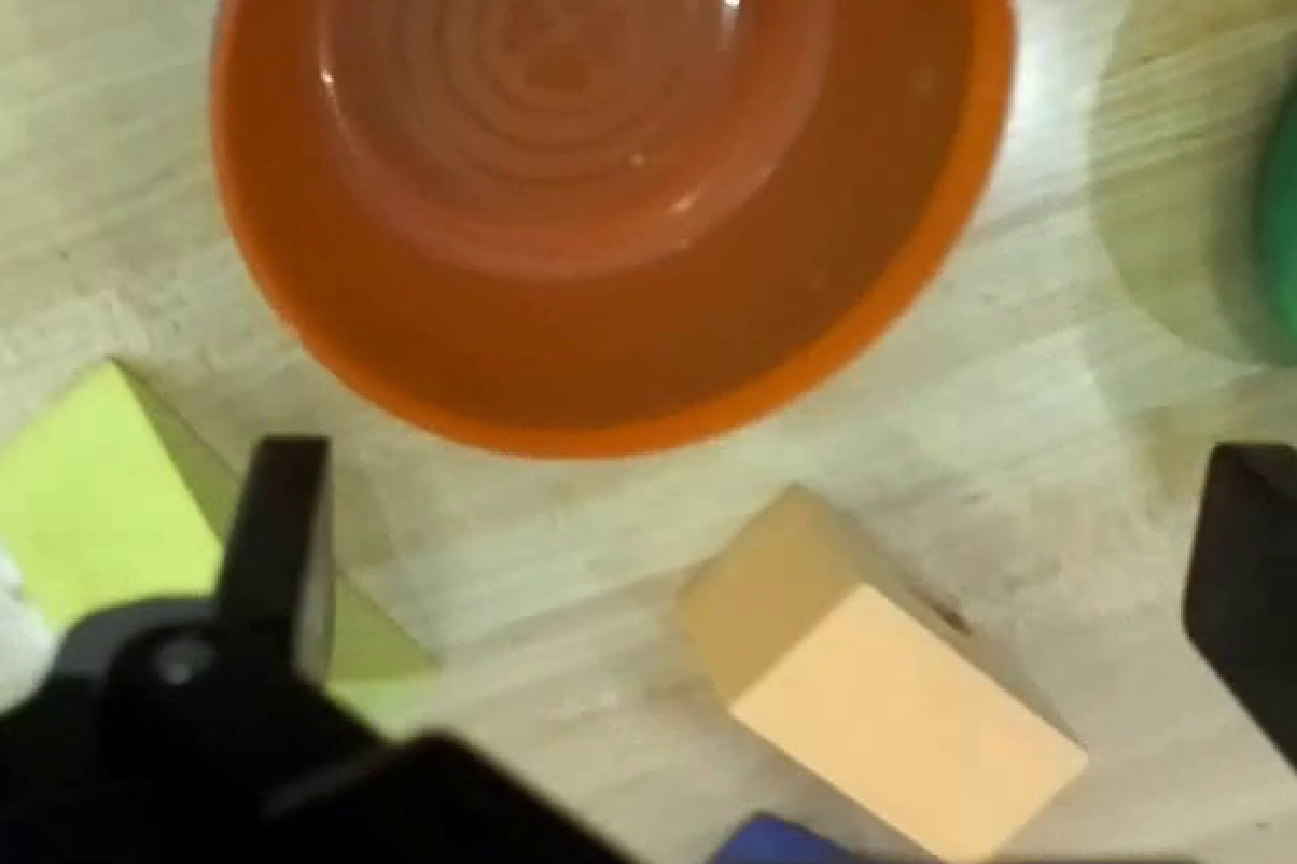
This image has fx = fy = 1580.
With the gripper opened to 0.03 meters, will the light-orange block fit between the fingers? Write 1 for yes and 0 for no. 0
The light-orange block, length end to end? approximately 0.083 meters
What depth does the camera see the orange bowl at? approximately 0.277 meters
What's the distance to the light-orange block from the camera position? approximately 0.311 meters
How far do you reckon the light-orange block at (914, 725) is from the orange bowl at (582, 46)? approximately 0.148 meters
